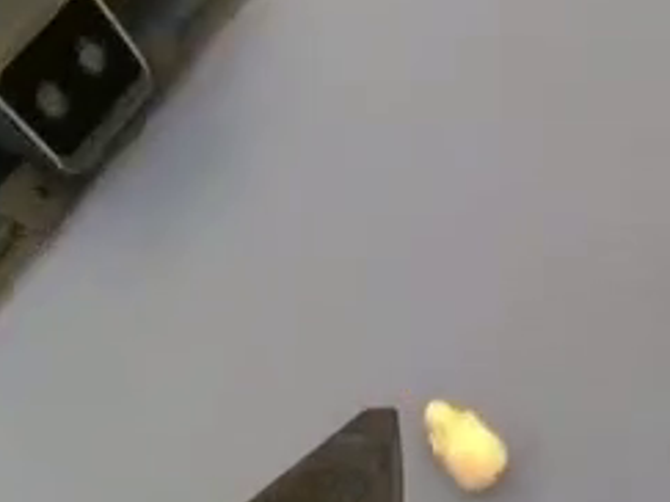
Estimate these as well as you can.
Along the camera's viewing axis, the point at x=607, y=119 is 25.7 centimetres out.
The point at x=161, y=268 sits 27.5 centimetres from the camera.
The distance from the camera to the point at x=459, y=398 is 22.9 centimetres.
Weighing the point at x=39, y=155 against the point at x=492, y=376 for camera distance, the nearer is the point at x=492, y=376.
The depth of the point at x=293, y=277 is 26.0 centimetres.
The point at x=279, y=335 appears at a camera distance of 25.3 centimetres.
Straight-line distance, the point at x=39, y=155 to the point at x=293, y=277: 8.2 centimetres.
